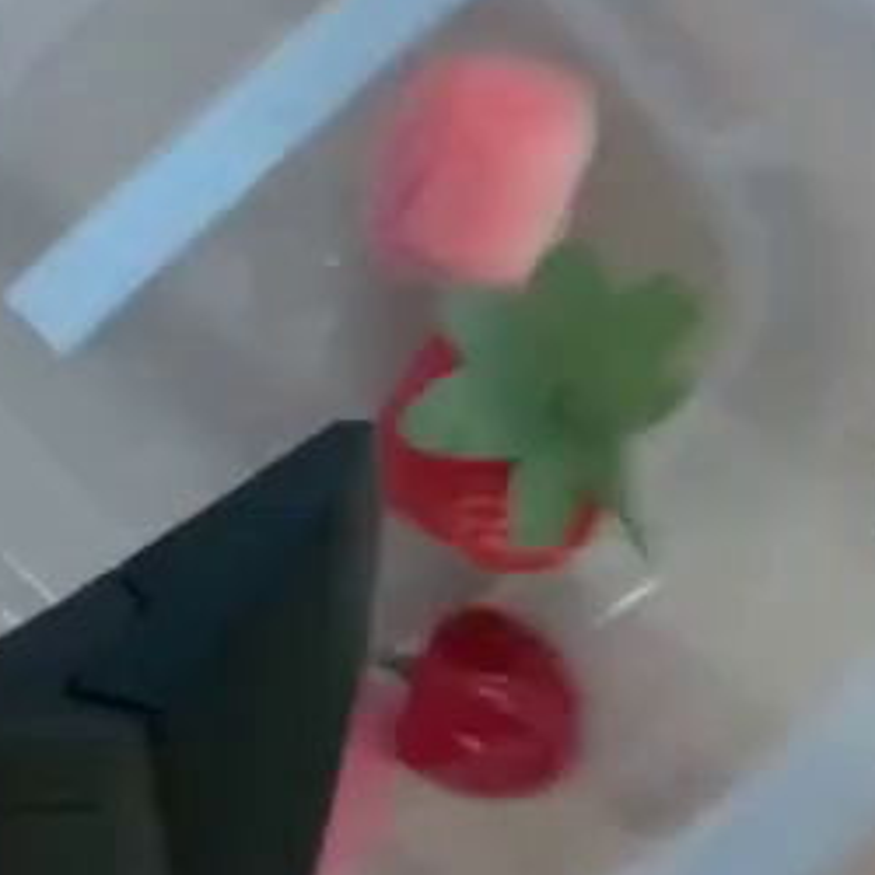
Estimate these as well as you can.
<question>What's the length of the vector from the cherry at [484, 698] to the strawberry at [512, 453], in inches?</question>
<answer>Somewhere around 1.5 in.</answer>
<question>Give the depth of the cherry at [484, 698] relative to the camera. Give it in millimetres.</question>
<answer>Roughly 160 mm.</answer>
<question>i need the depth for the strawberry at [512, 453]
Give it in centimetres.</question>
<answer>14.9 cm, roughly.</answer>
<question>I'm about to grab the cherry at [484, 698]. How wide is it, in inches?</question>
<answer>The cherry at [484, 698]: about 1.0 in.</answer>
